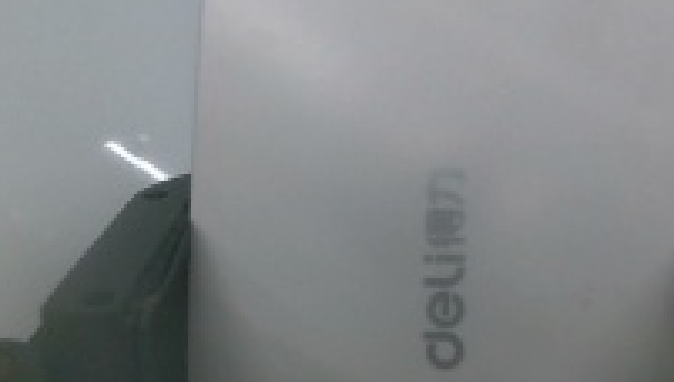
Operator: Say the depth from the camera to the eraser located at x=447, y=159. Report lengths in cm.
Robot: 8.3 centimetres.
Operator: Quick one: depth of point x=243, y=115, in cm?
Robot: 8.6 centimetres.
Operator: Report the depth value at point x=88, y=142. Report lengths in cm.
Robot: 16.8 centimetres.
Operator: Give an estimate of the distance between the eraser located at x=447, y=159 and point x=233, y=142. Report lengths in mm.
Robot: 25 millimetres.
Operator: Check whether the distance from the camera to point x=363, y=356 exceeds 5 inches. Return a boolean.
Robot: False
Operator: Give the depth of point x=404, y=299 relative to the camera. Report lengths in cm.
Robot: 8.2 centimetres.
